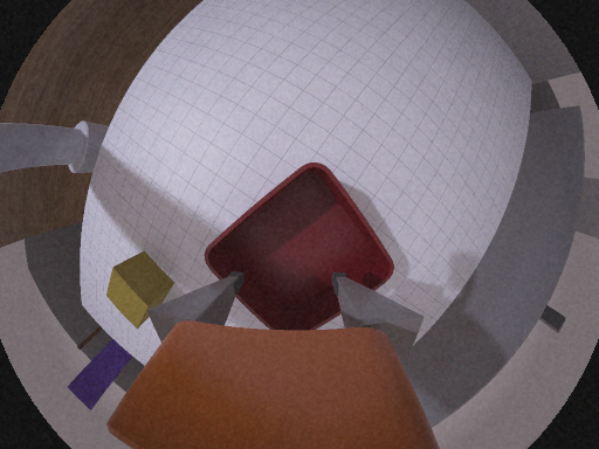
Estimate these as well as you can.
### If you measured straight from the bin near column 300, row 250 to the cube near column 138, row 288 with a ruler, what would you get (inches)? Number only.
7.6

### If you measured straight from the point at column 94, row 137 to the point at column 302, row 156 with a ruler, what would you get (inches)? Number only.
13.3

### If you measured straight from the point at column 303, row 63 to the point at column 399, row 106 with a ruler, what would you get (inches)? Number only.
4.7

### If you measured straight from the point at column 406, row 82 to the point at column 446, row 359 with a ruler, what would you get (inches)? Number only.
18.3

